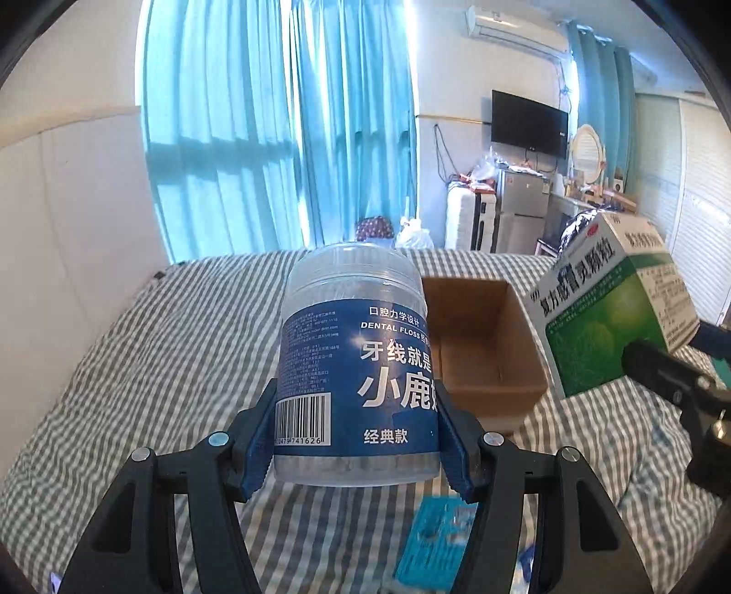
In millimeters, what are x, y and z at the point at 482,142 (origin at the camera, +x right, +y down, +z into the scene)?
(985, -1311, 1709)

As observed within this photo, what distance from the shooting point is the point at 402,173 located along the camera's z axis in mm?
2056

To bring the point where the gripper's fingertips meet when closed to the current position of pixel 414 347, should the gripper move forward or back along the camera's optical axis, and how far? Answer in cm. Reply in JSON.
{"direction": "back", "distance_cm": 3.9}

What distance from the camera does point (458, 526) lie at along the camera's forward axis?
18.5 cm

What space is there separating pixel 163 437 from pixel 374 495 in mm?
292

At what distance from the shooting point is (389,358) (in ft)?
0.277

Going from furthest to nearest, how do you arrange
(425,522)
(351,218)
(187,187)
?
1. (351,218)
2. (187,187)
3. (425,522)

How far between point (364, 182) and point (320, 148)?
465 millimetres

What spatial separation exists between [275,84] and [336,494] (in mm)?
2031

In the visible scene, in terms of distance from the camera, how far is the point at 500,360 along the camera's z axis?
36.1 cm

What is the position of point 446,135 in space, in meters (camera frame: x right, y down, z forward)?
(0.697, -1.348, 1.741)

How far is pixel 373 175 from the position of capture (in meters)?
2.106

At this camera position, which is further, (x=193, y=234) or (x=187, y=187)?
(x=193, y=234)

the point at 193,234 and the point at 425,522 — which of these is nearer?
the point at 425,522

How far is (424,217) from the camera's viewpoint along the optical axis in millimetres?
2136

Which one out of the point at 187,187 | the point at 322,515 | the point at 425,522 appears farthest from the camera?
the point at 187,187

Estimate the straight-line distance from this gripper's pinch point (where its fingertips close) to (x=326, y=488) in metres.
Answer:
0.196

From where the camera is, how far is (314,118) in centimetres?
178.8

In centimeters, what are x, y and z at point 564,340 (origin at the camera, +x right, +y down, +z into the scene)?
(14.8, 1.9, 15.8)

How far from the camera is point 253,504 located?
0.217 m

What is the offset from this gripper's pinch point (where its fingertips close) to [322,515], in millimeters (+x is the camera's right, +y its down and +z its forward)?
(-32, 167, 97)

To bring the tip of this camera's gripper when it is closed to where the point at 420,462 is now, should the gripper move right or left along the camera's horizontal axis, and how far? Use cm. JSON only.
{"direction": "right", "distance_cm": 2.0}

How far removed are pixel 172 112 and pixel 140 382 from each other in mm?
866

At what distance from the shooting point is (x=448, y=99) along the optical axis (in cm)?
157.6

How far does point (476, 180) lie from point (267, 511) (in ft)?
6.899

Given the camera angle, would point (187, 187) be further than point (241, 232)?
No

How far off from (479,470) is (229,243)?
122.8cm
